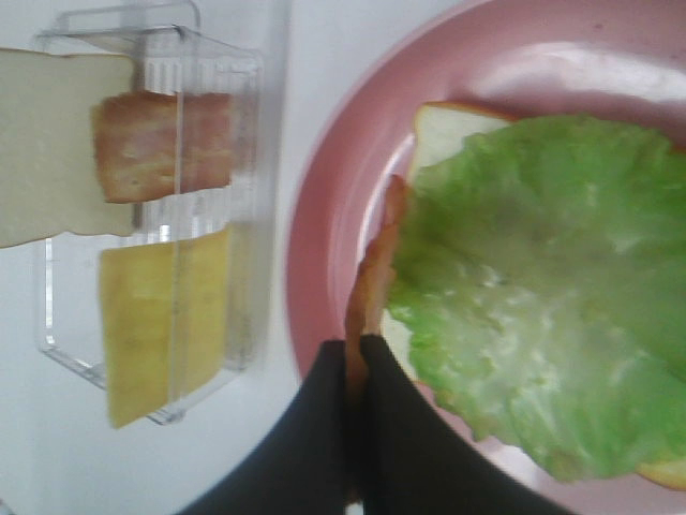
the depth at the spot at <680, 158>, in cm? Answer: About 14.3 centimetres from the camera.
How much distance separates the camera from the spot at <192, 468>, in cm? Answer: Maybe 33.8 centimetres.
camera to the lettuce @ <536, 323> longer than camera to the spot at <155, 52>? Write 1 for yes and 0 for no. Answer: 0
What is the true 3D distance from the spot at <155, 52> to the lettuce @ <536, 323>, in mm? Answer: Just about 250 millimetres.
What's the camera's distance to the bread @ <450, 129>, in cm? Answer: Roughly 18.1 centimetres from the viewpoint.
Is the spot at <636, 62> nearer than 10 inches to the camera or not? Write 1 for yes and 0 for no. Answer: 1
